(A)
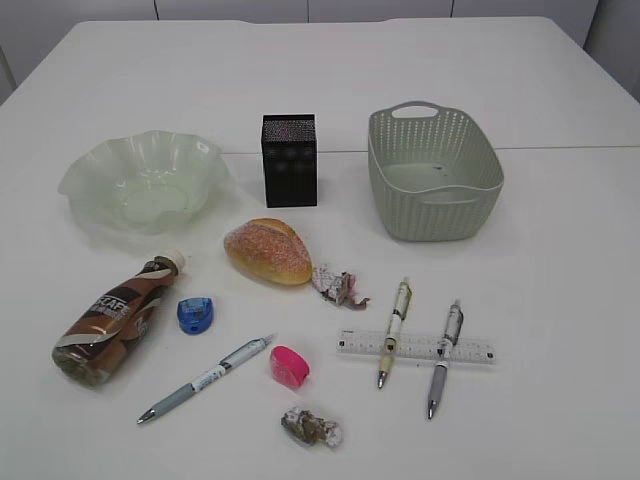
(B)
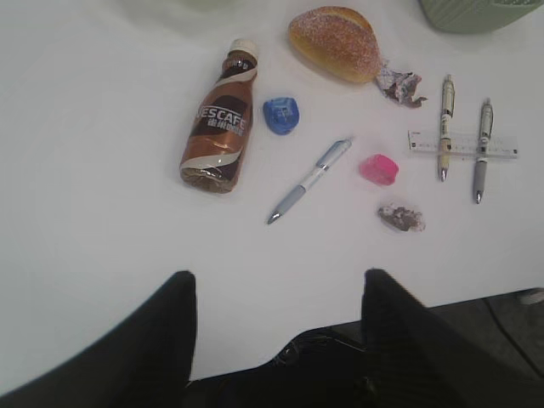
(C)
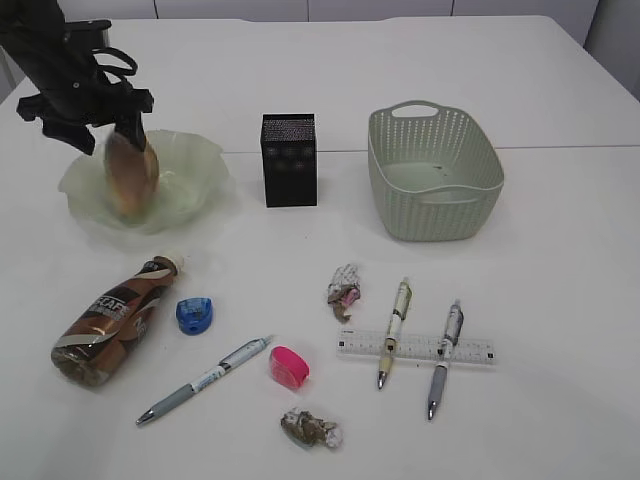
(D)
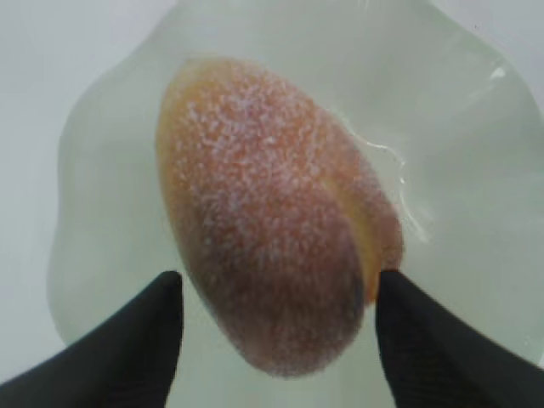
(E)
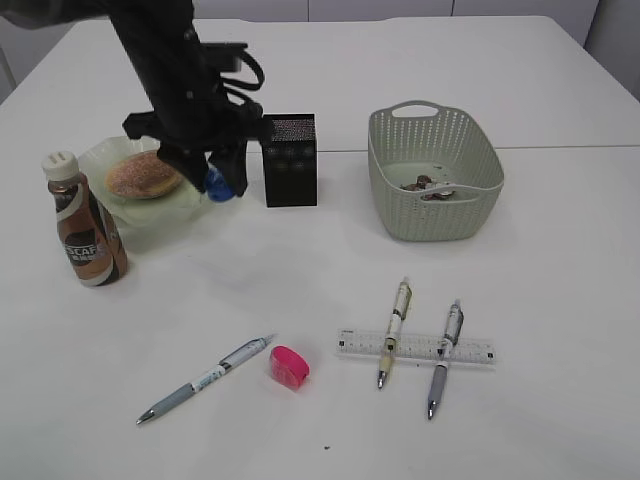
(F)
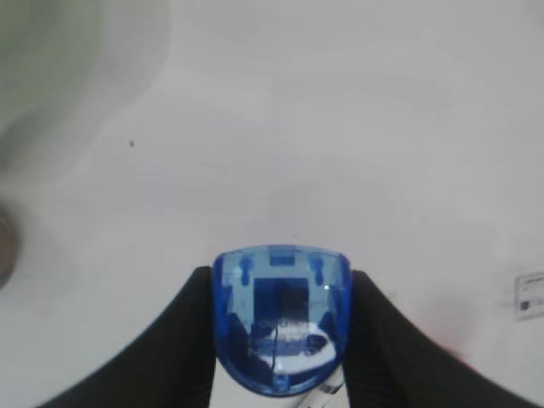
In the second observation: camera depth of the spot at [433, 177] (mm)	511
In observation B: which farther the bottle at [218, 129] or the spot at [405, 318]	bottle at [218, 129]
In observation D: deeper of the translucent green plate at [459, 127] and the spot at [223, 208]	translucent green plate at [459, 127]
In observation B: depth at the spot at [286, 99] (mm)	466
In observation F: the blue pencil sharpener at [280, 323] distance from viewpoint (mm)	108
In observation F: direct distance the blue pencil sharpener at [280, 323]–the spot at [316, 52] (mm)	160
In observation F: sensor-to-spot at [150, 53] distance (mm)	217
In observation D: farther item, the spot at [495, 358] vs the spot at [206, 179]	spot at [206, 179]
